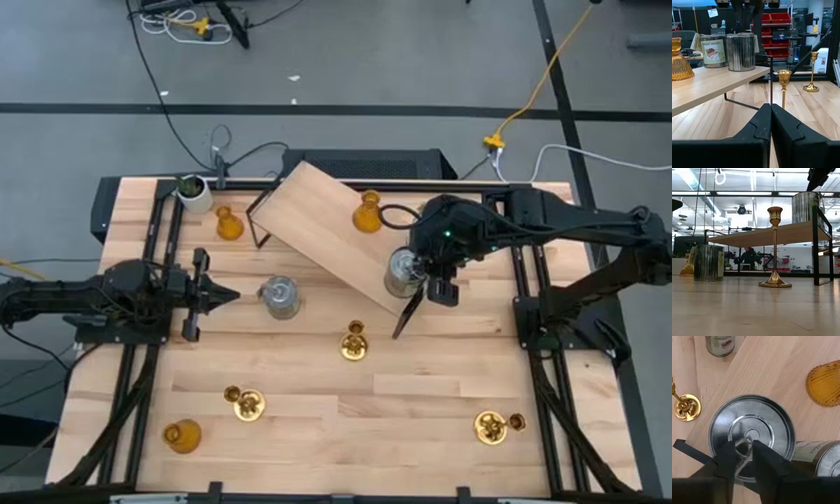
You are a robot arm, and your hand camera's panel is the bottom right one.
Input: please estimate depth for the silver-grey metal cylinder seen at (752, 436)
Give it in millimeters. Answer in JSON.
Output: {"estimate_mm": 130}
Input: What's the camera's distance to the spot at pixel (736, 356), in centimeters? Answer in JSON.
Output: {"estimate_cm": 24.0}
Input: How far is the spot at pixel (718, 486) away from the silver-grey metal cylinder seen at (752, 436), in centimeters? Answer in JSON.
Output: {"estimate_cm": 9.0}
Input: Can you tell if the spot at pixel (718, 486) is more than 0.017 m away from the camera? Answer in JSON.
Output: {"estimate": true}
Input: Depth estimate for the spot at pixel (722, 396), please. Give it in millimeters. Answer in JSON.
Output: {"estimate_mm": 224}
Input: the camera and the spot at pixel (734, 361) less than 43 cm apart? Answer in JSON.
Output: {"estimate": true}
